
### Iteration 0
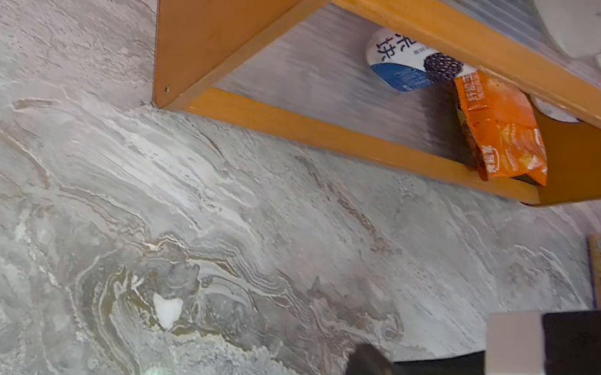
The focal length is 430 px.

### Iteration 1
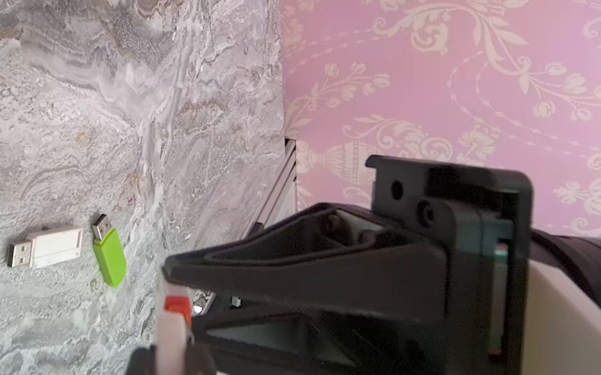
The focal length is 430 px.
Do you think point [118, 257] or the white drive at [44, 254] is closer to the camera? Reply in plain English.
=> Depth-wise, of point [118, 257] and the white drive at [44, 254], the nearer is the white drive at [44, 254].
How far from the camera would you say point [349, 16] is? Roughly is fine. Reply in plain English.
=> From where the picture was taken, point [349, 16] is about 69 centimetres away.
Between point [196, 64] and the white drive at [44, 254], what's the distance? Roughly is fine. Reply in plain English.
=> Point [196, 64] and the white drive at [44, 254] are 23 centimetres apart.
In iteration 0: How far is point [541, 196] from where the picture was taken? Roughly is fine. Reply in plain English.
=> The scene depth at point [541, 196] is 60 centimetres.
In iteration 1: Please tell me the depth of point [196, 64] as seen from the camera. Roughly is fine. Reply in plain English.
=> Point [196, 64] lies at roughly 40 centimetres from the camera.
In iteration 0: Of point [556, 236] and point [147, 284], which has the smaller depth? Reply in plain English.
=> Out of point [556, 236] and point [147, 284], closest to the camera is point [147, 284].
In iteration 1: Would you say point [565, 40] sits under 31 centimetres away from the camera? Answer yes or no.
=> no
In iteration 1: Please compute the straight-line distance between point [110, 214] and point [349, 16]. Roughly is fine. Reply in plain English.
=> Measured point to point, point [110, 214] and point [349, 16] are 52 centimetres apart.
